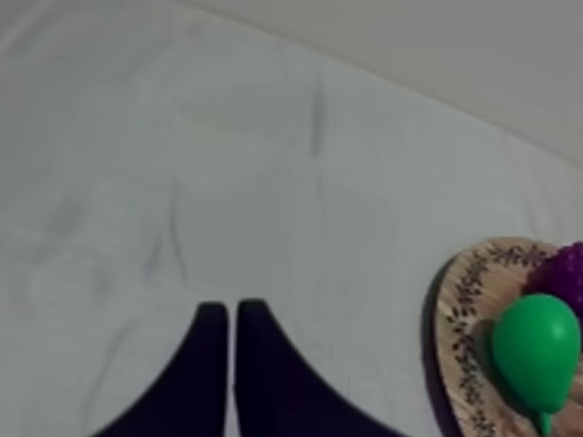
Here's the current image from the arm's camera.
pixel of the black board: Not found.
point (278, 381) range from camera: 91 mm.
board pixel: (477, 384)
